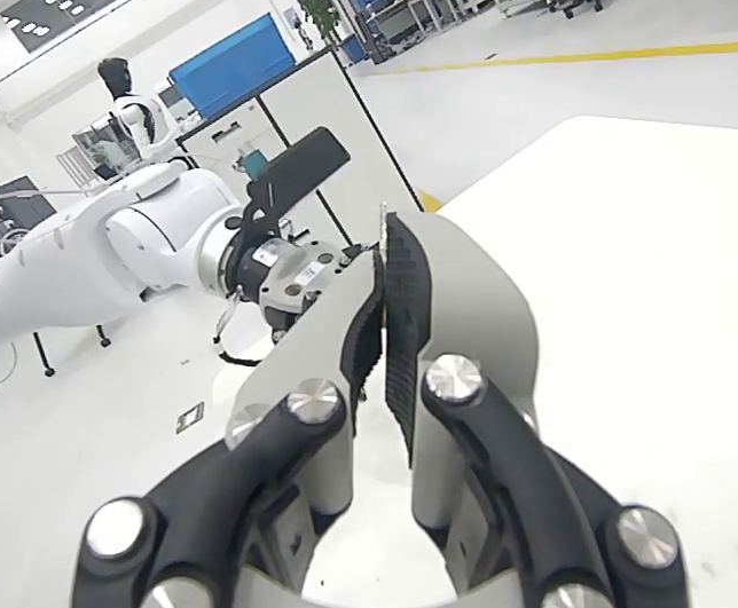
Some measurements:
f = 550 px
Q: What's the as-the-crow-flies distance from the spot at column 716, row 137 to the spot at column 722, row 15, in m? A rough figure will do. Leave out the unit.
A: 2.9
Q: Depth reading at the spot at column 30, row 411, in m? A rough figure will do. Leave out the unit.
A: 3.5
Q: Okay, how far behind the spot at column 722, row 15 does the spot at column 55, row 93 sit, in m? A rough figure will do. Leave out the unit.
A: 3.0
